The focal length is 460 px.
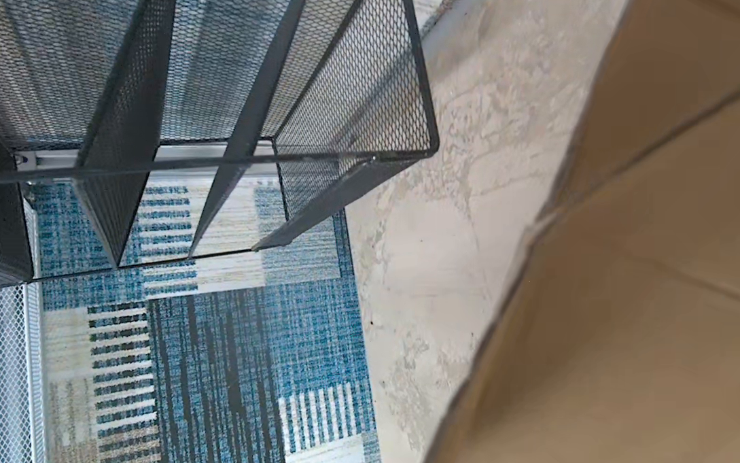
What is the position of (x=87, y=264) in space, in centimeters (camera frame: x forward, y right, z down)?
(55.2, -33.1, 3.9)

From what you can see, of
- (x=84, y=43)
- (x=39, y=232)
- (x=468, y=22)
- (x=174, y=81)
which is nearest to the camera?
(x=468, y=22)

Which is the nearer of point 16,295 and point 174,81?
point 174,81

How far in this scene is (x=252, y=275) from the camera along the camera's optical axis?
2.036ft

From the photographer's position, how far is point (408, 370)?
0.47 metres

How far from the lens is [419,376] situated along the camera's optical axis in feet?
1.47

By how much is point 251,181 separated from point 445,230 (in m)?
0.35

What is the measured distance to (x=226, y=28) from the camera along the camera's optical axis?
1.263 feet

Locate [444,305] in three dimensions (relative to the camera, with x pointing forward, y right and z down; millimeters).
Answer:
(401, 66, 63)

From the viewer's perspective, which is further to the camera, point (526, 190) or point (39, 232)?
point (39, 232)

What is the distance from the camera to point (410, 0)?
0.27 metres

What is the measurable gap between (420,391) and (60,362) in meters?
0.41

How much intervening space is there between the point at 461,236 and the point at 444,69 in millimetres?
129

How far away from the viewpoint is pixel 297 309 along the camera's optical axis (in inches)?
24.95

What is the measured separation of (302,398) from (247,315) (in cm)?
12.7

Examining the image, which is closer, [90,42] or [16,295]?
[90,42]

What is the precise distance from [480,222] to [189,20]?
0.27m

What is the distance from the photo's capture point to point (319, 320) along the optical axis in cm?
64.2

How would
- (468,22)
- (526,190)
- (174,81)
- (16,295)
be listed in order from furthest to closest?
(16,295) > (174,81) > (468,22) > (526,190)

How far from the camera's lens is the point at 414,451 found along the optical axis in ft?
1.54

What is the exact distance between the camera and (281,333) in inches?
24.35

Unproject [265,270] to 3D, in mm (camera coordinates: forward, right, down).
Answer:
(629, -141, 53)

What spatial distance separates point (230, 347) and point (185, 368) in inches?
2.28
